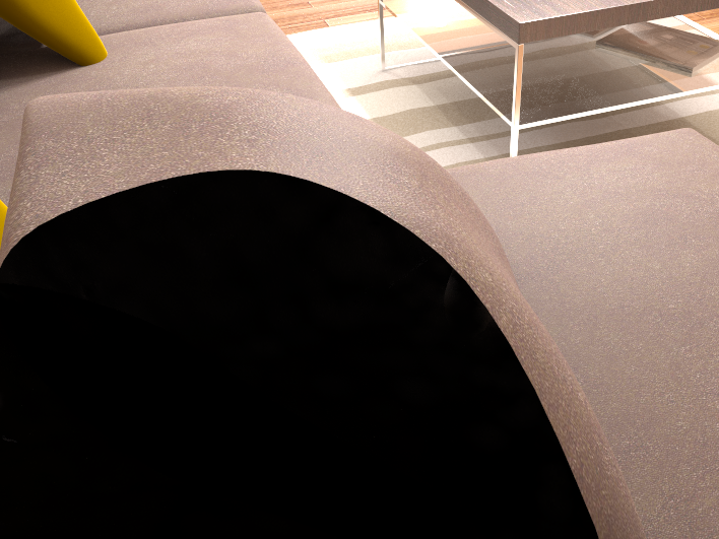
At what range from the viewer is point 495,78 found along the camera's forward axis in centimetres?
268

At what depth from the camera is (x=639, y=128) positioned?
2946 millimetres

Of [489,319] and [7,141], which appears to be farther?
[7,141]

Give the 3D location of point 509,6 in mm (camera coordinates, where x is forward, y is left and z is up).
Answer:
(2340, -387, 678)

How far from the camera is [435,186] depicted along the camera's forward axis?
107 centimetres

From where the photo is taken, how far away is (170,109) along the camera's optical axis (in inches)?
41.7

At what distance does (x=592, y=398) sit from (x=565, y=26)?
1.42 m

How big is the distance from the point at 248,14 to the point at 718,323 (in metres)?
1.61

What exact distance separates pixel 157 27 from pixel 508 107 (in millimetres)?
967

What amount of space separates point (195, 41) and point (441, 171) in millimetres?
1241

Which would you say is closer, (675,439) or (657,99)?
(675,439)

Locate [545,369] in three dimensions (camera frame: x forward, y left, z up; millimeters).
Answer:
(896, -186, -101)

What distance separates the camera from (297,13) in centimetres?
400

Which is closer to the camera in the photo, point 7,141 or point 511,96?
point 7,141

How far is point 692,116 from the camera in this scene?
2993 millimetres

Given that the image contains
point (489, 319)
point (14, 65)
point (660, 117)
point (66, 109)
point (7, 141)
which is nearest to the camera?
point (66, 109)

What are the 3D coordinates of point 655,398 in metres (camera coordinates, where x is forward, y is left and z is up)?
(1.12, -0.37, -0.16)

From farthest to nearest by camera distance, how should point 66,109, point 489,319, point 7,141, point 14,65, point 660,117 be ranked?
1. point 660,117
2. point 14,65
3. point 7,141
4. point 489,319
5. point 66,109

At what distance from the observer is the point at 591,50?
2.82 meters

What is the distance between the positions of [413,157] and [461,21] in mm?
2103

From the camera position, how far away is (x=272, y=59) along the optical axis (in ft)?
6.97

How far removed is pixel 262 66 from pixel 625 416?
4.26ft

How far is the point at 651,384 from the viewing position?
1.13 m
